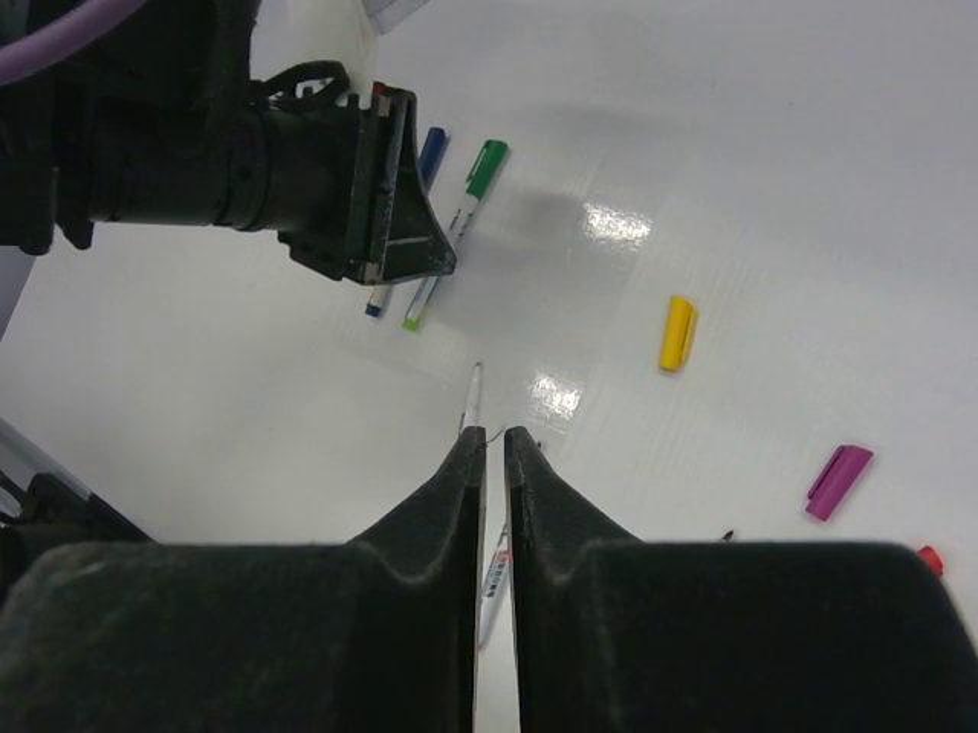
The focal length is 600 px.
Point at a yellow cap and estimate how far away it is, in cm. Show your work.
Location: (680, 324)
Endpoints: (671, 370), (685, 299)
Span in the image = √((685 − 671)² + (370 − 299)²) = 72 px
True span ≈ 4.1 cm
Depth = focal length × true span ÷ span in the image = 600 × 4.1 ÷ 72 = 34.2 cm
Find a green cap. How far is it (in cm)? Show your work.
Location: (491, 159)
Endpoints: (473, 194), (499, 141)
Span in the image = √((499 − 473)² + (194 − 141)²) = 59 px
True span ≈ 3.9 cm
Depth = focal length × true span ÷ span in the image = 600 × 3.9 ÷ 59 = 39.7 cm
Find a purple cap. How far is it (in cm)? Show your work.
Location: (850, 458)
Endpoints: (813, 514), (858, 447)
Span in the image = √((858 − 813)² + (514 − 447)²) = 81 px
True span ≈ 4.0 cm
Depth = focal length × true span ÷ span in the image = 600 × 4.0 ÷ 81 = 29.6 cm
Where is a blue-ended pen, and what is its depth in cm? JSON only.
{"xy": [436, 141], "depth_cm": 42.2}
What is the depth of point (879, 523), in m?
0.292
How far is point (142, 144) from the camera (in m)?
0.221
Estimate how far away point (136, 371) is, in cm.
52.2
